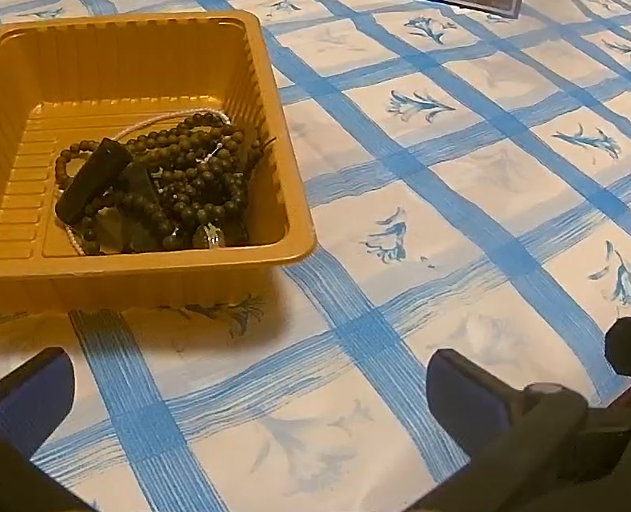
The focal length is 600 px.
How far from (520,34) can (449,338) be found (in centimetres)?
44.4

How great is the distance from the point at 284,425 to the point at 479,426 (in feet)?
0.568

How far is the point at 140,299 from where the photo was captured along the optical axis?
0.979 ft

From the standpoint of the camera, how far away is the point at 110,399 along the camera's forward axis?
270 millimetres

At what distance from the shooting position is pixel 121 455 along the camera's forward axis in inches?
9.88

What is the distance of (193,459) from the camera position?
25.5cm

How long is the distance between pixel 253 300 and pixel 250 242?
3.7 centimetres

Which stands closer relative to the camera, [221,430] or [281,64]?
[221,430]

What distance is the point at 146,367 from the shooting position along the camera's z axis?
0.286 meters

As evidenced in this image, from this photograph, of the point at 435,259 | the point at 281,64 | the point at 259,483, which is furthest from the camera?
the point at 281,64

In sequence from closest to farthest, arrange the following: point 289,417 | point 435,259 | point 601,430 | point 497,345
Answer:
point 601,430, point 289,417, point 497,345, point 435,259

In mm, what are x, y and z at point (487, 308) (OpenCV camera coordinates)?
(99, 31, 333)

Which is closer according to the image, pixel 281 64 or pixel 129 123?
pixel 129 123

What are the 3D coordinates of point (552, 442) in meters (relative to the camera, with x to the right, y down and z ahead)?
(0.035, 0.028, 0.080)

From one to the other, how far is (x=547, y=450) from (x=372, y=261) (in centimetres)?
27.3

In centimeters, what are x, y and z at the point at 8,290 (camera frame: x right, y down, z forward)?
(-15.2, 1.9, 27.0)

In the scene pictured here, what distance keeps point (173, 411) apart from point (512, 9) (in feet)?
1.966

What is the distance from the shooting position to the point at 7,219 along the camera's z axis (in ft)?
1.144

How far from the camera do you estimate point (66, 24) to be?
1.341 feet

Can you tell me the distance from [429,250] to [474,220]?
0.152ft

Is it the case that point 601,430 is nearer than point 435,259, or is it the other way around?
point 601,430

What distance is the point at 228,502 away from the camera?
243mm

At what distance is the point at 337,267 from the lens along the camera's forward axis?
0.345 meters
